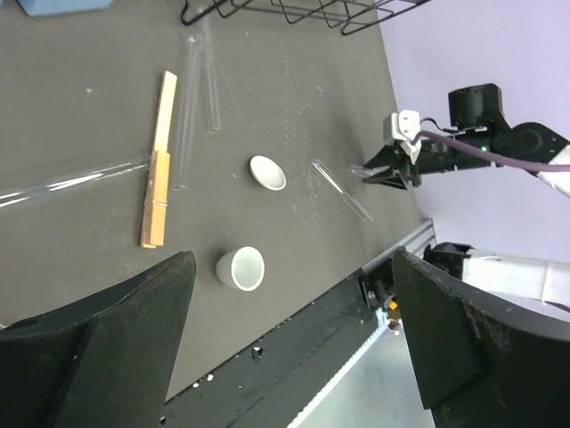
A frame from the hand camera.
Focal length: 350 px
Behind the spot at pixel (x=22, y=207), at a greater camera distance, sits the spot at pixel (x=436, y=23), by 54 cm.
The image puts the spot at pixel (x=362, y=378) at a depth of 56 cm.
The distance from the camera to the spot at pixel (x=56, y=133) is 27 cm.
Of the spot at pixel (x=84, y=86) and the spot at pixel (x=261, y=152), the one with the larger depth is the spot at pixel (x=261, y=152).
